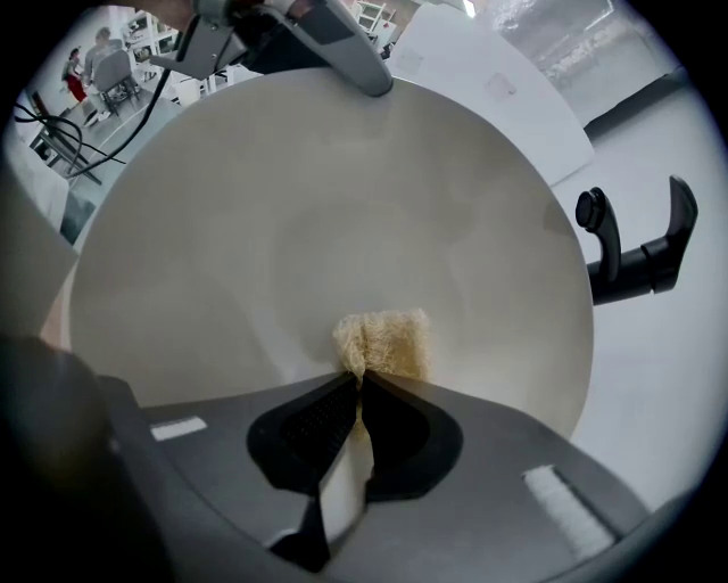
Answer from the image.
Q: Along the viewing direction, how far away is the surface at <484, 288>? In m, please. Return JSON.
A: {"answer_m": 0.111}
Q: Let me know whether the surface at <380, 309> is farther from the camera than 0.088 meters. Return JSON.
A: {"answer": true}
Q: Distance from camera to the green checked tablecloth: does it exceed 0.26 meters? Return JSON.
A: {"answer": null}
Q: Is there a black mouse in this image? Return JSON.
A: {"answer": false}
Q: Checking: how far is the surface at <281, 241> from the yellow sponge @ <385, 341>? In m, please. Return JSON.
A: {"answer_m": 0.102}
